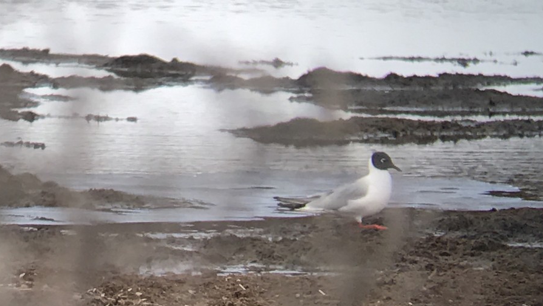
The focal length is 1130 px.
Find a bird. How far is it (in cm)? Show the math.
Location: (353, 194)
Endpoints: (279, 206), (400, 170)
Span in the image = sqrt((400 - 279)^2 + (206 - 170)^2) = 126 px
True span ≈ 30.0 cm
Distance from the camera = focal length * true span / span in the image = 1130 * 30.0 / 126 = 269.0 cm
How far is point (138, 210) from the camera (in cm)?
269.4
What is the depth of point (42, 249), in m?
2.628
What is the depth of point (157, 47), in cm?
270.6
